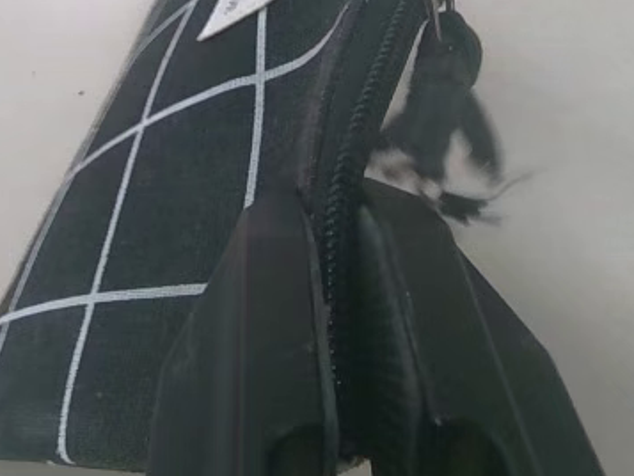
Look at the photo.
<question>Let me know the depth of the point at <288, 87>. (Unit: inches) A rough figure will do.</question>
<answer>5 in</answer>
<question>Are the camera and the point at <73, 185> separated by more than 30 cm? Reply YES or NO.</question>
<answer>NO</answer>
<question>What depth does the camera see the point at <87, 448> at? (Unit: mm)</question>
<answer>119 mm</answer>
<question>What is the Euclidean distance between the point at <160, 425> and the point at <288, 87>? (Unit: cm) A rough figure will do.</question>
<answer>7 cm</answer>
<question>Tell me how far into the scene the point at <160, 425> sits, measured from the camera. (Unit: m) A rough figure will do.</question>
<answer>0.06 m</answer>
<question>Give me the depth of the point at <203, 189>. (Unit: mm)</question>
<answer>127 mm</answer>
